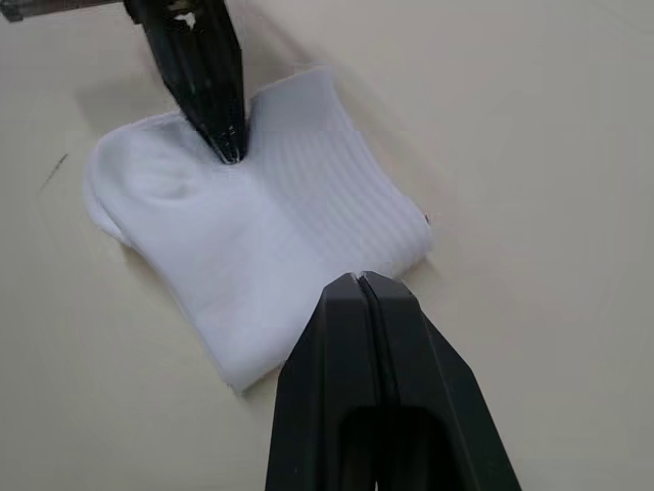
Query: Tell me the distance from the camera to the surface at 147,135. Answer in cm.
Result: 14.3
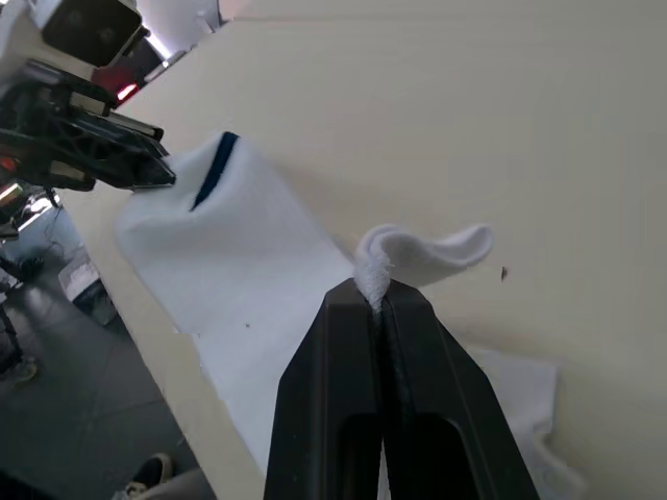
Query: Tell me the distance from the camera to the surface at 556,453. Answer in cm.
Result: 14.2
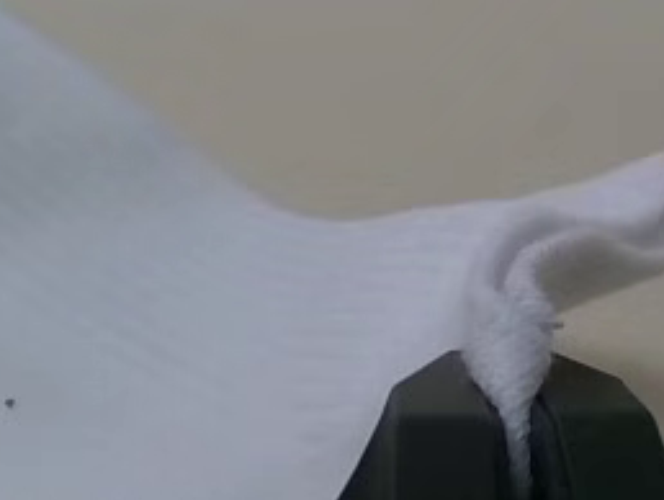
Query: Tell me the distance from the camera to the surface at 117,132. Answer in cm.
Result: 17.1
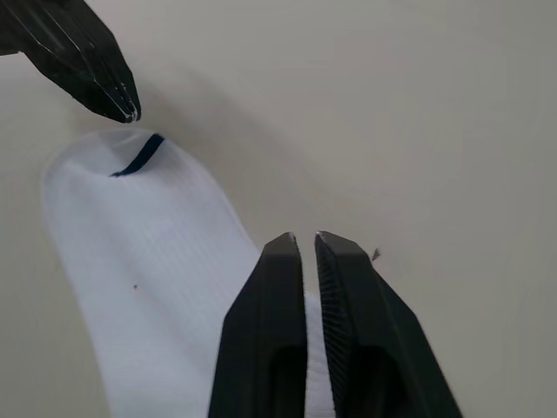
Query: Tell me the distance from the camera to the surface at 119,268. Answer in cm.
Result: 15.4
